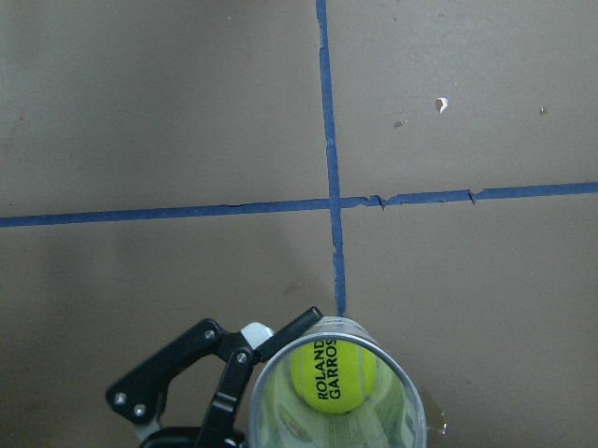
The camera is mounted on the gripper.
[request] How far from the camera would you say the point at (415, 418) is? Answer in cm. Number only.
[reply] 18.5
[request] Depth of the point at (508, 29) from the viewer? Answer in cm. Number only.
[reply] 42.6
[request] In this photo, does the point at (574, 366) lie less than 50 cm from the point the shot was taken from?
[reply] yes
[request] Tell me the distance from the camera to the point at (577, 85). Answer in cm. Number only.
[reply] 41.1
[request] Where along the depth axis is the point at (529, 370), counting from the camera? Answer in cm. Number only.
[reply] 37.3
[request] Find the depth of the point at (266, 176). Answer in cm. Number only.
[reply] 42.1
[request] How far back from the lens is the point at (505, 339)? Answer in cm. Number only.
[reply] 37.9
